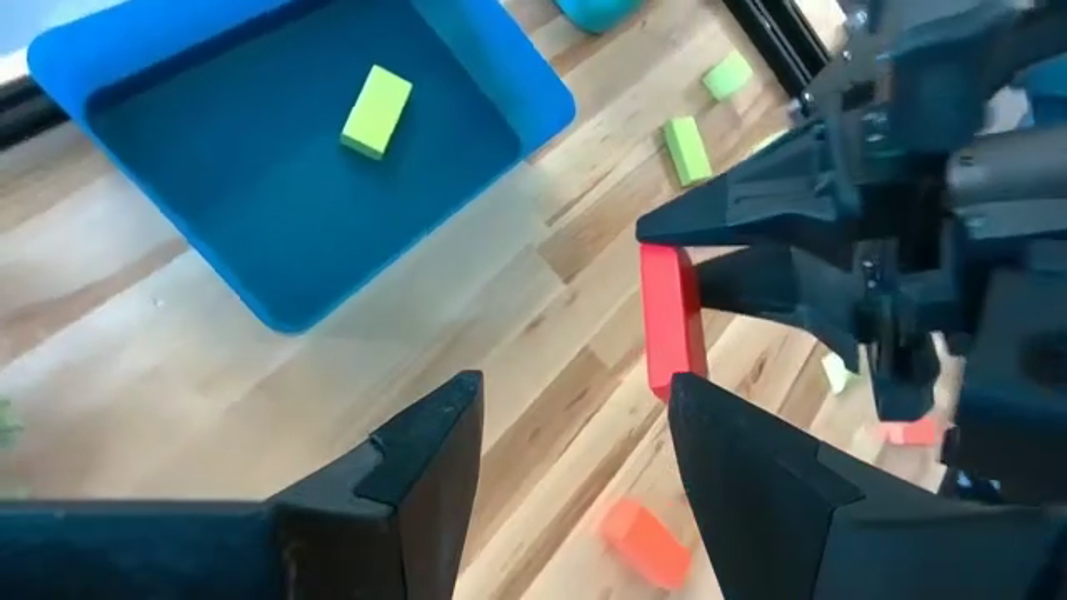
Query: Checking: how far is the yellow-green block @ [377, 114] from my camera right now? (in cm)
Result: 37cm
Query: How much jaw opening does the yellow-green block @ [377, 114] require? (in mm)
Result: 30mm
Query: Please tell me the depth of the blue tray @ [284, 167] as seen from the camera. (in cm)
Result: 35cm
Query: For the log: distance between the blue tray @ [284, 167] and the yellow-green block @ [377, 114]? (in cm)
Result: 7cm
